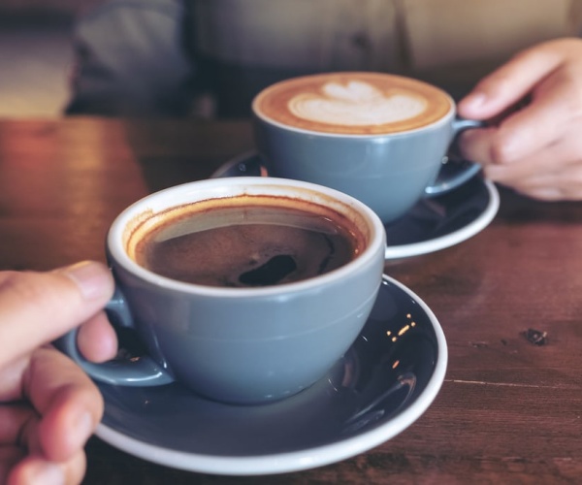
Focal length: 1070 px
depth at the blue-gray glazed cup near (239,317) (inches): 13.4
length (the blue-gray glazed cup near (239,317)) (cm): 11.0
